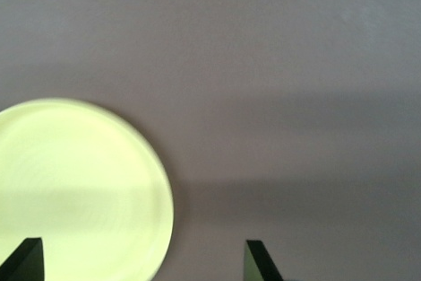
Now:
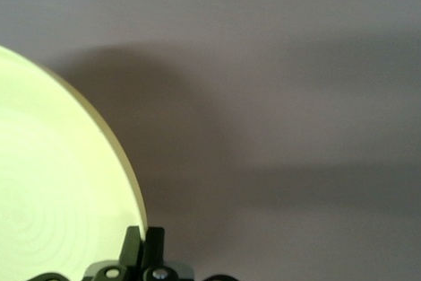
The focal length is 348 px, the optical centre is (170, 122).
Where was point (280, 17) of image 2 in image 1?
[130, 55]
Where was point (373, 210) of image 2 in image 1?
[205, 208]
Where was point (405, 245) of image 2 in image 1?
[230, 236]
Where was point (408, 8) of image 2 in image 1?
[218, 55]
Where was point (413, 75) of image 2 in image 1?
[225, 104]
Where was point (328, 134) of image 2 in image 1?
[169, 147]
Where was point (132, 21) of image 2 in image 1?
[13, 51]
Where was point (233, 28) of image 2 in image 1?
[95, 61]
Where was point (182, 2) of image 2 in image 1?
[55, 38]
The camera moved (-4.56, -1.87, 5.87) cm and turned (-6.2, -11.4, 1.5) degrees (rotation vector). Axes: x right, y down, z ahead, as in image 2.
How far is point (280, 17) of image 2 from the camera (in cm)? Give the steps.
Match in image 1: (130, 55)
Lens distortion: small
With the camera's turn undone = (130, 55) rotated by (6.2, 11.4, -1.5) degrees = (197, 15)
Disparity in x = 197 − 280 = -83 px
Pixels from centre = 197 − 170 = 27 px
Depth = (focal length × move right − pixels from centre × move ahead) / disparity = (348 × (-4.56) − 27 × 5.87) / (-83) = (-1586.88 − 158.49) / (-83) = -1745.37 / (-83) = 21.0 cm
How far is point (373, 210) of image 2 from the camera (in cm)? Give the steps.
Match in image 1: (205, 208)
Lens distortion: small
With the camera's turn undone = (205, 208) rotated by (6.2, 11.4, -1.5) degrees = (278, 170)
Disparity in x = 278 − 373 = -95 px
Pixels from centre = 278 − 170 = 108 px
Depth = (focal length × move right − pixels from centre × move ahead) / disparity = (348 × (-4.56) − 108 × 5.87) / (-95) = (-1586.88 − 633.96) / (-95) = -2220.84 / (-95) = 23.4 cm
